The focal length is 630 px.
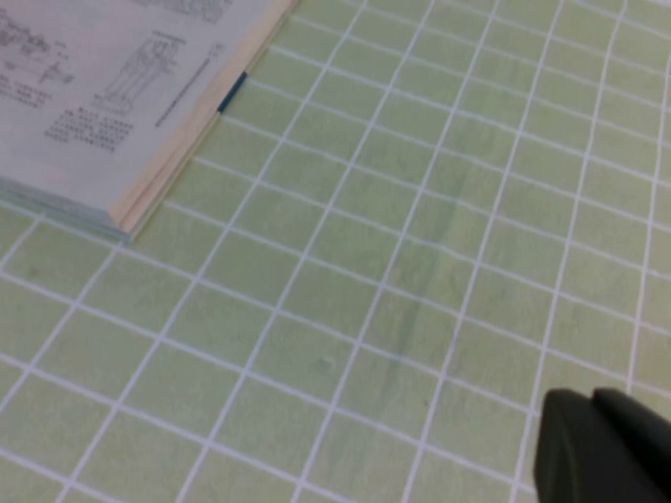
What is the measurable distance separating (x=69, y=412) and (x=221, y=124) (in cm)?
20.2

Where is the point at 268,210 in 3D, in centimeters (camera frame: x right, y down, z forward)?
(-3.8, -3.4, 38.3)

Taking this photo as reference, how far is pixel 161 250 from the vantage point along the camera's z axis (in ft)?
1.17

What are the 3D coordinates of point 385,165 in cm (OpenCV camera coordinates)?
(3.5, -6.6, 41.8)

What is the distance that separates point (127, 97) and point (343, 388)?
0.22 meters

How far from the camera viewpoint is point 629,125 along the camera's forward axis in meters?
0.47

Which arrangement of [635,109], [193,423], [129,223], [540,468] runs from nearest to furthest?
[540,468] → [193,423] → [129,223] → [635,109]

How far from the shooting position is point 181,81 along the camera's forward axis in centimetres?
39.9

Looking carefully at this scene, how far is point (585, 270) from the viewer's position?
1.289ft

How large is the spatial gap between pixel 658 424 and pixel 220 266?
28.2 cm

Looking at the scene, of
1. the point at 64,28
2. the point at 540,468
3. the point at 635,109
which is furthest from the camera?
the point at 635,109

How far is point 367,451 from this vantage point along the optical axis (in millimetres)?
311

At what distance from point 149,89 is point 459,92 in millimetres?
220

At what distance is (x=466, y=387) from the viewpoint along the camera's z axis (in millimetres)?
338

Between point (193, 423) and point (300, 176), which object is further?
point (300, 176)

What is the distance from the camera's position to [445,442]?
0.32 metres

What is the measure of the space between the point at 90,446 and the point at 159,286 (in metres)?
0.09

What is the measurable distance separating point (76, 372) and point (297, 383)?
4.23 inches

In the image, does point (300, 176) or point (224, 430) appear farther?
point (300, 176)

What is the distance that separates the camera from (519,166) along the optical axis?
435 mm

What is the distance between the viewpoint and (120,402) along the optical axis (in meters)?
0.31

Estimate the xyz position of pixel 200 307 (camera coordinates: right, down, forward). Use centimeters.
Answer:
(-7.0, 2.2, 34.0)

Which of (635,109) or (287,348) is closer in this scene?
(287,348)
